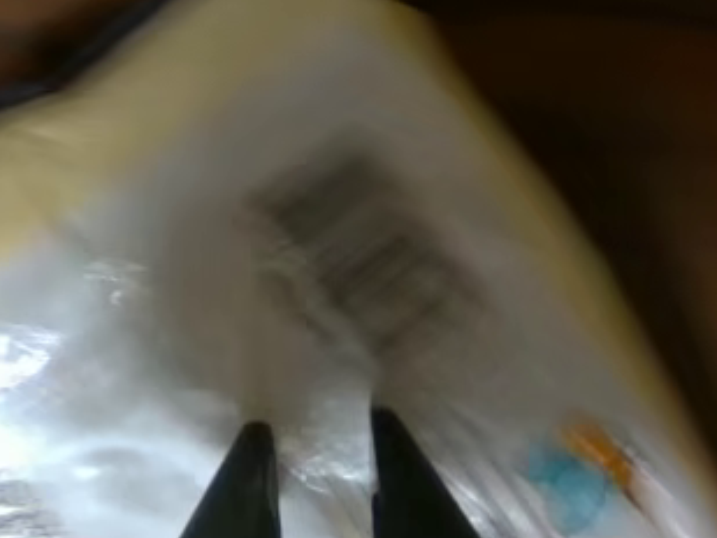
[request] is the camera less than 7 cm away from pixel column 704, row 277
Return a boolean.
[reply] False
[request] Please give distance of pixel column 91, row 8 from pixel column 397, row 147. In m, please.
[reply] Roughly 0.052 m.
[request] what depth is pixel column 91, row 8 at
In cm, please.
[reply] 11.0 cm.
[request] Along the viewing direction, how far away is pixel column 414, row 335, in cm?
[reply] The camera is 11.6 cm from pixel column 414, row 335.
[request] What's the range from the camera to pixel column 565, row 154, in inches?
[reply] Roughly 4.6 in.
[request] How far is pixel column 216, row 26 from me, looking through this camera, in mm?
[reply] It's 102 mm away.
